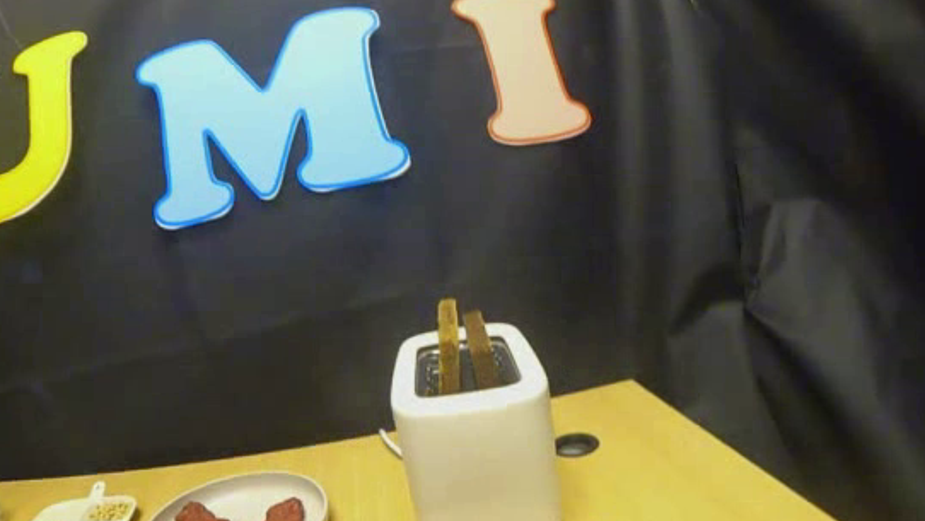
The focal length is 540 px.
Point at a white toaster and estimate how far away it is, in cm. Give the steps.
Location: (478, 441)
Edge pixels: (399, 450), (551, 427)
Size in pixels = sqrt((551 - 399)**2 + (450 - 427)**2) = 154 px
Actual size ~ 11.1 cm
Distance from the camera = focal length * actual size / size in pixels = 540 * 11.1 / 154 = 38.9 cm
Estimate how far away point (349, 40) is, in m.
0.659
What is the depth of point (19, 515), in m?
0.538
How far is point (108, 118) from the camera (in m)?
0.608
